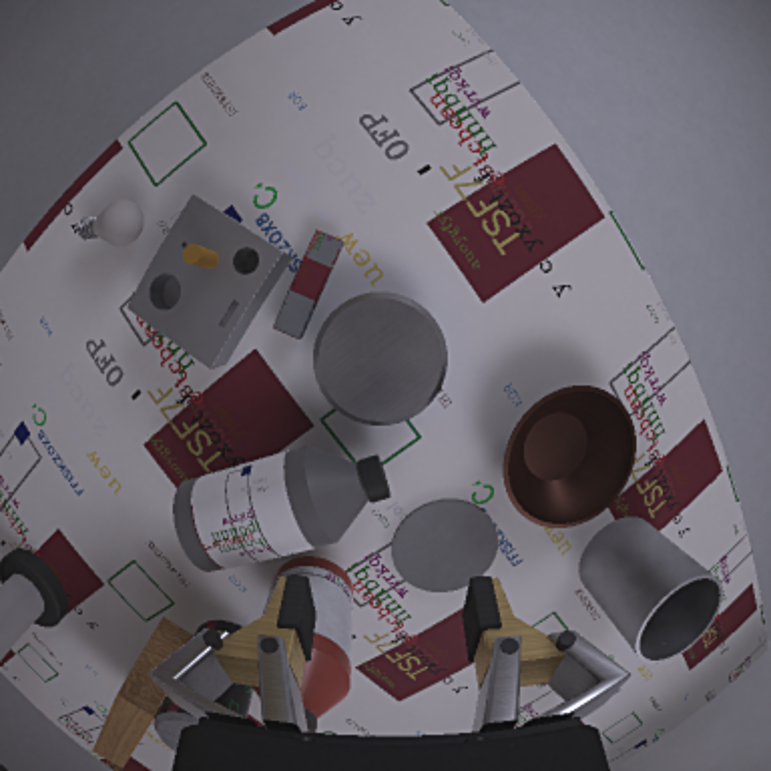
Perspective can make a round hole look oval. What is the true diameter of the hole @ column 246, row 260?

around 18 mm

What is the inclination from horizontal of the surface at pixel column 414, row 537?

around 0 deg

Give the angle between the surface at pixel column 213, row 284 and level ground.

around 0 deg

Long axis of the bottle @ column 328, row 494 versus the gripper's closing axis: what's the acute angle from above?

around 18 deg

